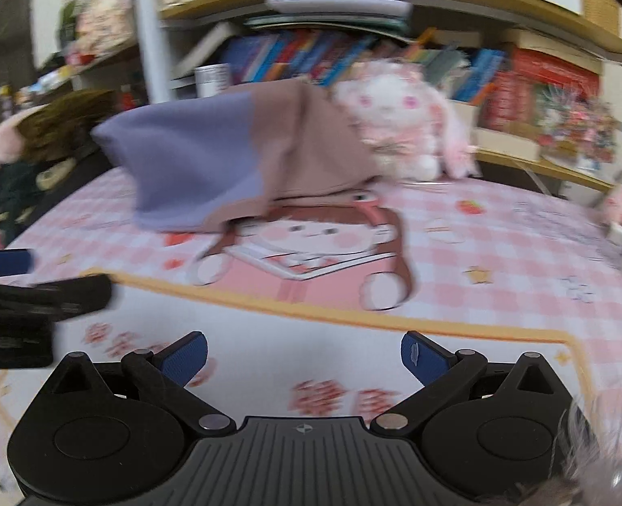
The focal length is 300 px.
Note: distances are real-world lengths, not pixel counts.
The vector from point <349, 378> to point <106, 116> has a length of 0.838 m.
From the lens, point <349, 378> is about 0.182 m away.
From the viewpoint of this photo, point <368, 239> is 0.303 m away.
Comparing point <511, 142> with point <66, 139>, the nearer to the camera is point <511, 142>.
The depth of point <106, 116> exceeds that of point <493, 270> by 0.353 m.
The z-distance from the camera to point <314, 204> is 0.360 m.
Measured point to point, point <511, 142> and point <368, 239> are 0.348 m apart.
